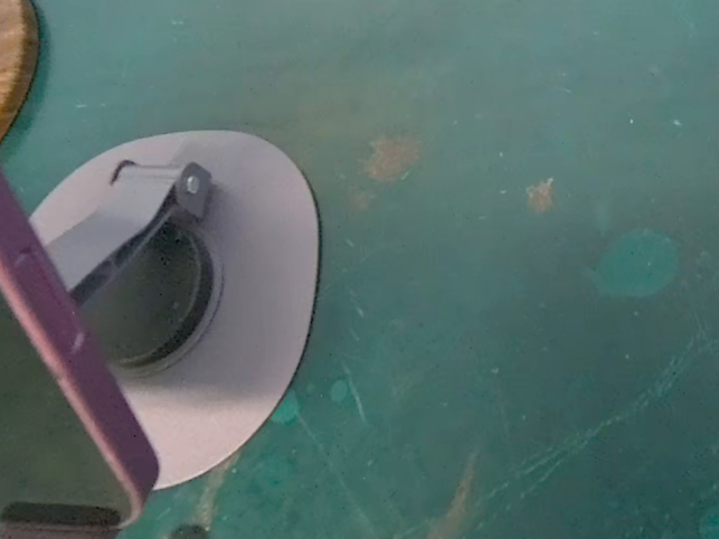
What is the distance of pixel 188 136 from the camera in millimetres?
222

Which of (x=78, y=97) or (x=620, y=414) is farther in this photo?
(x=78, y=97)

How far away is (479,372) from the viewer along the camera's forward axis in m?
0.17

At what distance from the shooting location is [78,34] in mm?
248

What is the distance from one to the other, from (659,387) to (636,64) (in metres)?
0.08

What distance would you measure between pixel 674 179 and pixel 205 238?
0.385 ft

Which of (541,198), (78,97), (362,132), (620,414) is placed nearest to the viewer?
(620,414)

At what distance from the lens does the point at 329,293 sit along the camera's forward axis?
0.635 feet

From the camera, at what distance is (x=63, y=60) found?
24.7cm

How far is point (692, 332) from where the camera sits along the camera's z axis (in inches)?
6.24

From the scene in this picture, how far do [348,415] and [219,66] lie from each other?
102 millimetres

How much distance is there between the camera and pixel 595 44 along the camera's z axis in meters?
0.19

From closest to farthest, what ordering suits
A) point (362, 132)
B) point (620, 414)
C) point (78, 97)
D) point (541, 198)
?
point (620, 414), point (541, 198), point (362, 132), point (78, 97)

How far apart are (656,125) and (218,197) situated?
0.375ft

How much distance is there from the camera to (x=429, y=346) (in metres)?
0.18

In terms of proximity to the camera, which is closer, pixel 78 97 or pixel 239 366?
pixel 239 366

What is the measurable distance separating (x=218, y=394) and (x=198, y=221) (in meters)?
0.04

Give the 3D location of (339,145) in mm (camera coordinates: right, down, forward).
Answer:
(-4, -31, 205)

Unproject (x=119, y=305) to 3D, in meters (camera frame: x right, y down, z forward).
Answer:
(-0.052, 0.006, 0.199)

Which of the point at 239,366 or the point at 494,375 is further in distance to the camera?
the point at 239,366

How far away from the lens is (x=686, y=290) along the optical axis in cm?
16.1

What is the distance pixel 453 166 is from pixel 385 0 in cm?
5.6

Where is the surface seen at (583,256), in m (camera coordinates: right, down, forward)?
(0.053, -0.003, 0.172)
